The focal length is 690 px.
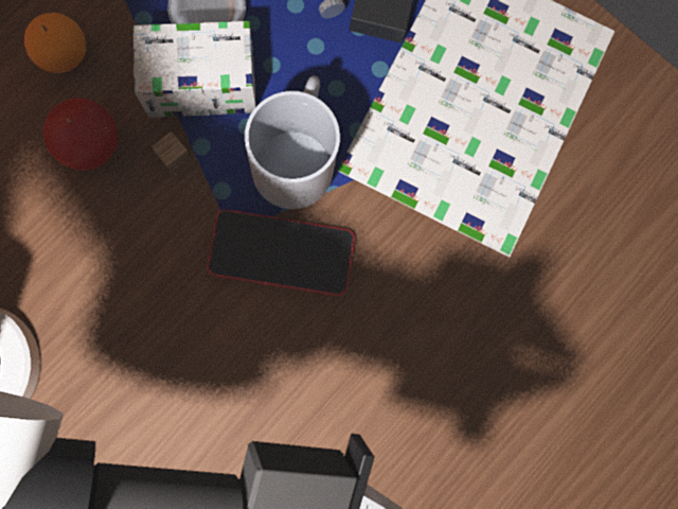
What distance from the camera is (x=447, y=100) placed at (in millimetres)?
780

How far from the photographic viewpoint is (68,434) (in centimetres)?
69.6

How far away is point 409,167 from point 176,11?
0.313 m

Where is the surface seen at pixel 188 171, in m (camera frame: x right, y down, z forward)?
(-0.165, -0.091, 0.748)

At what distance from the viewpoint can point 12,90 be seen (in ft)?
2.458

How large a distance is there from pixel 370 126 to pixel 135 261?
0.972 ft

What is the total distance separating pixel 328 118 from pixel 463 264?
0.728 feet

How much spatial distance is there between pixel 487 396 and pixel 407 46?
39.8 cm

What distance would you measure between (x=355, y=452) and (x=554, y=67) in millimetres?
591

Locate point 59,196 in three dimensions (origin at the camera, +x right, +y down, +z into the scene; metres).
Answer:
(-0.301, -0.062, 0.734)

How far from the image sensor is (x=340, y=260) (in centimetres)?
73.5

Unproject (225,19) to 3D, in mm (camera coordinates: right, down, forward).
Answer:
(-129, -265, 773)

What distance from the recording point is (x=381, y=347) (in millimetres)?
732

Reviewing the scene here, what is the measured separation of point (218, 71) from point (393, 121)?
0.202 metres

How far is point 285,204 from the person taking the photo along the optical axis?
2.388 ft

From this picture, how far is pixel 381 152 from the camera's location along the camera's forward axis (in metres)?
0.765

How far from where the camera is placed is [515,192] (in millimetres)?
768

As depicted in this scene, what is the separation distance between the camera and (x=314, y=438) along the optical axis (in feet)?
2.337
